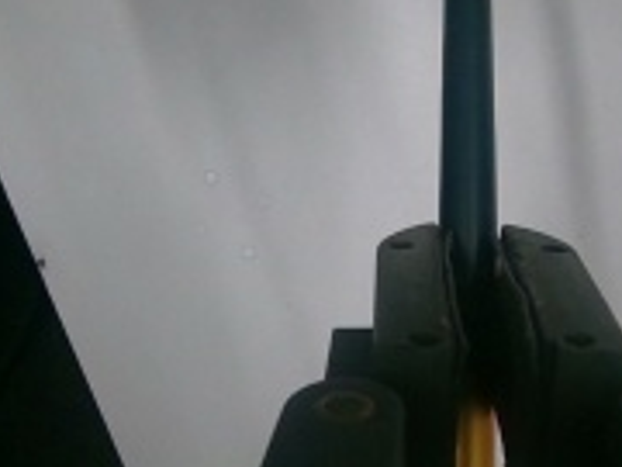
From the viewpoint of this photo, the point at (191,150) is 20.8 cm away.
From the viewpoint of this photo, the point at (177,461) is 22.6 cm away.
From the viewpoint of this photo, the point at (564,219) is 19.9 cm away.
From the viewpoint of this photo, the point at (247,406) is 22.0 cm away.
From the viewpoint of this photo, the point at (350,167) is 20.4 cm away.
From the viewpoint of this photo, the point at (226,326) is 21.6 cm away.
